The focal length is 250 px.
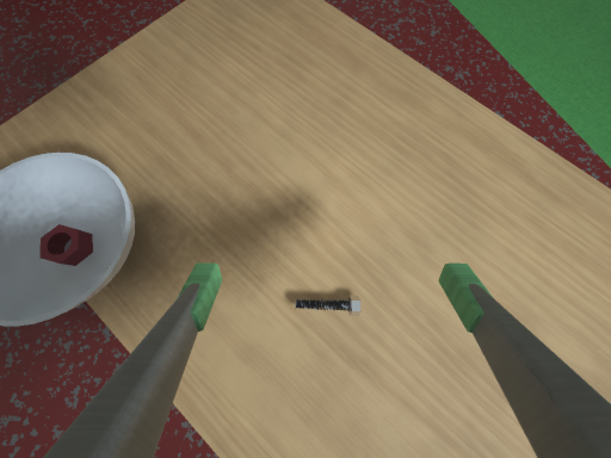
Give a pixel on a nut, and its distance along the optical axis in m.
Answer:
(59, 243), 0.189 m

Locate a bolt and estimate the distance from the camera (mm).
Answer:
[333, 304], 180 mm

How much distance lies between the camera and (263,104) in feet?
0.775

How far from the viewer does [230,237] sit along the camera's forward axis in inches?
7.93

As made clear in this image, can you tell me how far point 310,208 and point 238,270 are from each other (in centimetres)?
7.6

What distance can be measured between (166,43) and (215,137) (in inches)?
4.86

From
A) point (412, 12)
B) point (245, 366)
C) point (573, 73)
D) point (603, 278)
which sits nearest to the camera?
point (245, 366)

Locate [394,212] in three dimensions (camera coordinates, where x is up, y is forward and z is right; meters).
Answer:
(0.013, 0.209, 0.073)

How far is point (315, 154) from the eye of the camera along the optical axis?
22.3 centimetres

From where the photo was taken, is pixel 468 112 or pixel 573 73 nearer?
pixel 468 112

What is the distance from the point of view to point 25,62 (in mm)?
247

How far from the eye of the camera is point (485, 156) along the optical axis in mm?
225

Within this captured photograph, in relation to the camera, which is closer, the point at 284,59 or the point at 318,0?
the point at 284,59

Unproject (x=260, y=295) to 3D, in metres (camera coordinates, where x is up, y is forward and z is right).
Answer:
(-0.050, 0.190, -0.034)

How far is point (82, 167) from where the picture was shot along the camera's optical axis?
18.5cm

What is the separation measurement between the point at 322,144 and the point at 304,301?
13.5 cm

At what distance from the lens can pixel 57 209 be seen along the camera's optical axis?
19.8 cm

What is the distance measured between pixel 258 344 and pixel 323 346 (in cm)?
4.7

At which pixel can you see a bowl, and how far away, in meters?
[45, 205], 0.195 meters

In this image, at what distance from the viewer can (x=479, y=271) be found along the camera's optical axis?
0.198m
